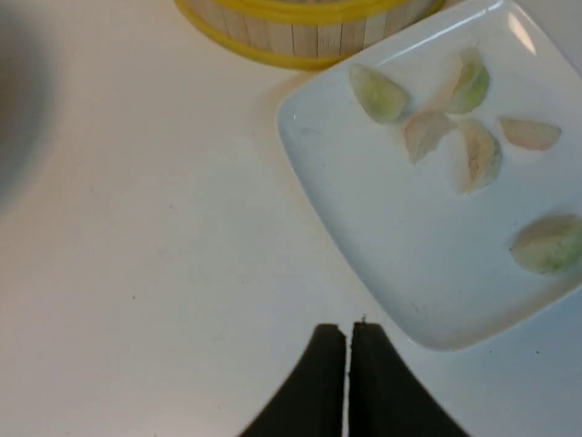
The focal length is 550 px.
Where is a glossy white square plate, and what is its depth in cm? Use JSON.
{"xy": [423, 236], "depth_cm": 40.9}
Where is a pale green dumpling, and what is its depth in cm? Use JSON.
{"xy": [548, 248], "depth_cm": 39.5}
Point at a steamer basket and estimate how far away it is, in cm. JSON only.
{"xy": [290, 34], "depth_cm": 40.8}
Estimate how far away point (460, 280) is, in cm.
40.3
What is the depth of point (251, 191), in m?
0.415
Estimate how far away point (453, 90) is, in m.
0.439
